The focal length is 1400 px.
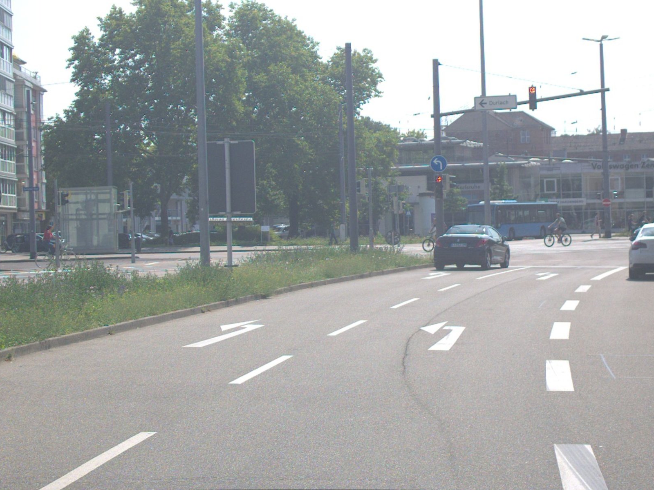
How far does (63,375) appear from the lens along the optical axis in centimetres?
1400

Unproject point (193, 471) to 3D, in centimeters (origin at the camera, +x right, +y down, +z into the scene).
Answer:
(-82, 138, 858)

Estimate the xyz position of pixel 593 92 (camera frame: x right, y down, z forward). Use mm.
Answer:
(9389, -5325, 49503)

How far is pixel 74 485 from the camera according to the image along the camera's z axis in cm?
822

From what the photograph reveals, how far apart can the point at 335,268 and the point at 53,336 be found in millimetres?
18144

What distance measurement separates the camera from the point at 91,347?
56.9 ft

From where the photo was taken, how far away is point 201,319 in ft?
73.1

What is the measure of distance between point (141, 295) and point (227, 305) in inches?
95.0

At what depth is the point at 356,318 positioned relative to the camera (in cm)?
2236

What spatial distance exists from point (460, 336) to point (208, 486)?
11.0 meters

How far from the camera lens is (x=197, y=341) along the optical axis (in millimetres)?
18151

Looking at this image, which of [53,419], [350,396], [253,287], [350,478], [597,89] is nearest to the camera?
[350,478]

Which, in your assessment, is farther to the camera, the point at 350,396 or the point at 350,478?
the point at 350,396

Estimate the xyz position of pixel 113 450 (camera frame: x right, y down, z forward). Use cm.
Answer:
(-144, 138, 944)

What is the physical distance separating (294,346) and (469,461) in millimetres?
8356

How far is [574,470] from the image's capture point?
28.7ft

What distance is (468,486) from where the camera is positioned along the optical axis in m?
8.27

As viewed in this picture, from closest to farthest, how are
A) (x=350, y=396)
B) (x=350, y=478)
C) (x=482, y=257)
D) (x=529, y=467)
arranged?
1. (x=350, y=478)
2. (x=529, y=467)
3. (x=350, y=396)
4. (x=482, y=257)

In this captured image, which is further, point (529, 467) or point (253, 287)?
point (253, 287)

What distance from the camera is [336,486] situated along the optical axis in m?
8.24

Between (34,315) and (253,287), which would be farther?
(253,287)

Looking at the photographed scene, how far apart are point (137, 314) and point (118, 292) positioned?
273 centimetres

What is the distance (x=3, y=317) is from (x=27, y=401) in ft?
14.5
